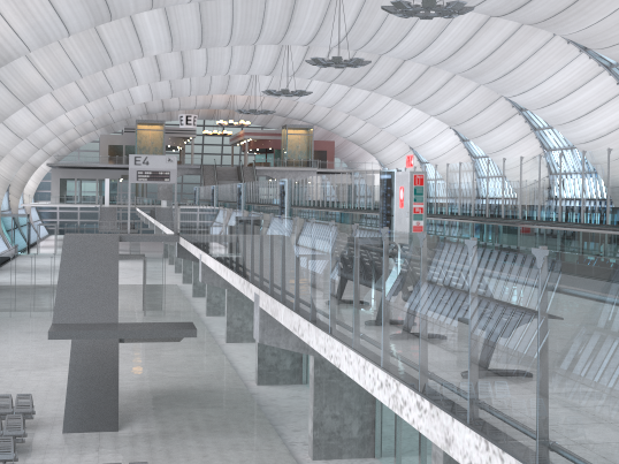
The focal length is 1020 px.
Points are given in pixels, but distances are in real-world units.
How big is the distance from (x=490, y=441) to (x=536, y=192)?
15347 millimetres

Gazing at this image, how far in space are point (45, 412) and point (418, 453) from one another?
498 inches

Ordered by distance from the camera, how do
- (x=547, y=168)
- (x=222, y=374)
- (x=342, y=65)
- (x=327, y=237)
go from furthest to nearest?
1. (x=342, y=65)
2. (x=222, y=374)
3. (x=547, y=168)
4. (x=327, y=237)

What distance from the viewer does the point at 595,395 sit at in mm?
4259

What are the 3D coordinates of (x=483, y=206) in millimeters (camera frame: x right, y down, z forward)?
(3995, -581, 23214)

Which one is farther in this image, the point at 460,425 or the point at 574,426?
the point at 460,425

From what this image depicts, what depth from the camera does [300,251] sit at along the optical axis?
11.2 m

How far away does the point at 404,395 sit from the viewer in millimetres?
7160

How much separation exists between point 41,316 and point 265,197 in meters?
13.8

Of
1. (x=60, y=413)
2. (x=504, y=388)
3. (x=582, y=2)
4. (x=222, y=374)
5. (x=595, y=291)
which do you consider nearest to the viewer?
(x=595, y=291)

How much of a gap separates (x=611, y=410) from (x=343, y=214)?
26689 millimetres

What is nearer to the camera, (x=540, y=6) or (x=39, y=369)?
(x=39, y=369)

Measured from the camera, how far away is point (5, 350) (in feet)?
135

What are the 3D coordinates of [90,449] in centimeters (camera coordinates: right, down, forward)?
(-536, 532, 2552)

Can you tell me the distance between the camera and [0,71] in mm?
61641

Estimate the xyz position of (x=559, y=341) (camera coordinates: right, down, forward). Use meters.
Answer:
(1.14, 0.50, 4.61)

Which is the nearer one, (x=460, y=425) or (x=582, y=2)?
(x=460, y=425)

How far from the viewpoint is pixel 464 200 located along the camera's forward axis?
80.5 ft

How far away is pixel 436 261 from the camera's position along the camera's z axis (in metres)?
6.40

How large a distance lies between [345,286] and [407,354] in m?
2.00

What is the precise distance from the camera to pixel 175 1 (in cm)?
5019

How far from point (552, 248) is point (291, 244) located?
576 centimetres

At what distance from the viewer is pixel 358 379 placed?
8.52 m
